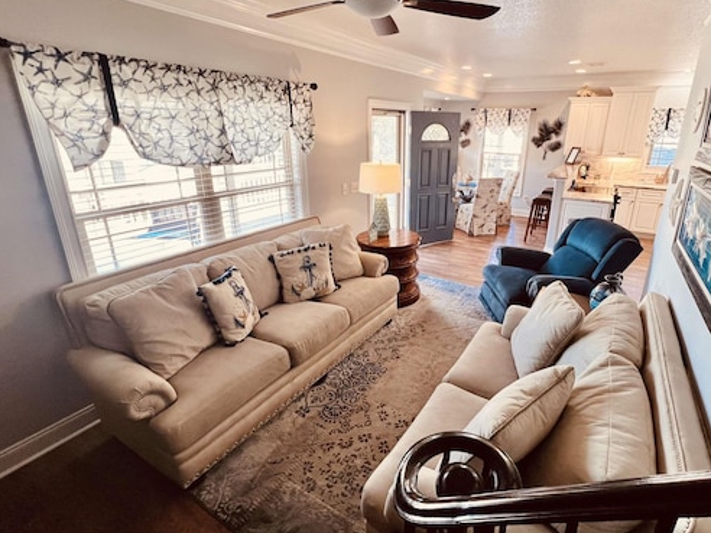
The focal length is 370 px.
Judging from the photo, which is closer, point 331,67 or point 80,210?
point 80,210

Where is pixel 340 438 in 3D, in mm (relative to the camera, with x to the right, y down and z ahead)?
(-66, 1007, 2250)

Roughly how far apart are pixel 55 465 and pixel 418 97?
16.9 feet

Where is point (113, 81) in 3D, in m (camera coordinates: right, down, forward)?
(-1.39, -1.10, 2.29)

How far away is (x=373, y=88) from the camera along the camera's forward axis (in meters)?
4.20

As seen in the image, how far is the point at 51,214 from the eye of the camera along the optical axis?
2.27 metres

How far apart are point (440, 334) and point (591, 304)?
1287mm

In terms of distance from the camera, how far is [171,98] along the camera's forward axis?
2.57 meters

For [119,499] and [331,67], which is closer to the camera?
[119,499]

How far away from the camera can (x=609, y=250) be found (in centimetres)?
265

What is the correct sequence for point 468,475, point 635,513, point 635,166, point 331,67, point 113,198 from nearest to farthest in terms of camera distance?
point 635,513 → point 468,475 → point 113,198 → point 331,67 → point 635,166

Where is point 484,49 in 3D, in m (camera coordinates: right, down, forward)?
(1.51, -2.51, 3.95)

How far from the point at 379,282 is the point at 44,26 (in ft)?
8.53

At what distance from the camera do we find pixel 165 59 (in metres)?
2.54

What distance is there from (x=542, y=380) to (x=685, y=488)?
936 millimetres

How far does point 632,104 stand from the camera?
4.96 meters

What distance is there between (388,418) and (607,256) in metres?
2.04

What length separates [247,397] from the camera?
7.23 ft

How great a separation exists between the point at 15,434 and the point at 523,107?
24.8 feet

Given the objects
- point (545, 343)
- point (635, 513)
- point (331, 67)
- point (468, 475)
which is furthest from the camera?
point (331, 67)

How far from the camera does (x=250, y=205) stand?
135 inches

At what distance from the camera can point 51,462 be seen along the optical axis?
232 centimetres

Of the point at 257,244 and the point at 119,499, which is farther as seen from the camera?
the point at 257,244
